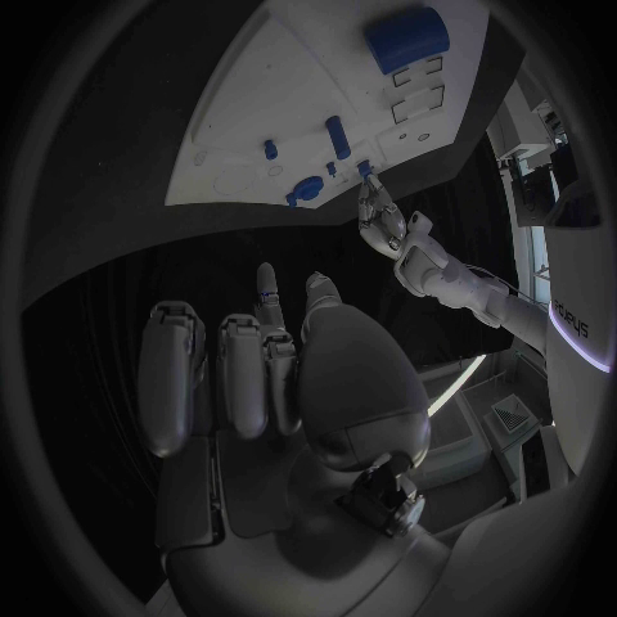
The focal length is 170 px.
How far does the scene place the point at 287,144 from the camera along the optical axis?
163mm

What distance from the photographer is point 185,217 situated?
240 mm

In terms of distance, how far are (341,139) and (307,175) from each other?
143 millimetres

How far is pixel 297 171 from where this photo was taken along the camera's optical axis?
0.251 m

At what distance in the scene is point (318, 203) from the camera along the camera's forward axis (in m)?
0.433

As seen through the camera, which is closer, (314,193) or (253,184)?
(253,184)

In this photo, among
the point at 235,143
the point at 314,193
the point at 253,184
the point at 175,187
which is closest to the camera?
the point at 235,143

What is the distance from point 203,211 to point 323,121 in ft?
0.747

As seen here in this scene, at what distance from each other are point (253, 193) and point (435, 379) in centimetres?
261.2

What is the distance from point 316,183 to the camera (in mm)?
288

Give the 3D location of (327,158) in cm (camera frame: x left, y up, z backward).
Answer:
(-3.6, 19.6, -24.0)

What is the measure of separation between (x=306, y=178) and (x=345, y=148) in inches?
6.02

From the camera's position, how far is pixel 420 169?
0.356 meters

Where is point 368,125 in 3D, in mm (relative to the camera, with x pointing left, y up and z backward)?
(-87, 201, -176)

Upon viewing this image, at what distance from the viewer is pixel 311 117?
5.22 inches

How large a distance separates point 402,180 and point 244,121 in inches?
20.12

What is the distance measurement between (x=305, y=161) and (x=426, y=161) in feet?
1.110

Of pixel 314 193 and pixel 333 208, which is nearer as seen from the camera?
pixel 314 193

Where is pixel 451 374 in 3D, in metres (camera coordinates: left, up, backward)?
(-2.001, -0.727, -1.774)

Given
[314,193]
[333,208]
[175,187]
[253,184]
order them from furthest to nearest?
[333,208]
[314,193]
[253,184]
[175,187]

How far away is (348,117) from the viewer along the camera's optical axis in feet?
0.468

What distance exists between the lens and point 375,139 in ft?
0.683
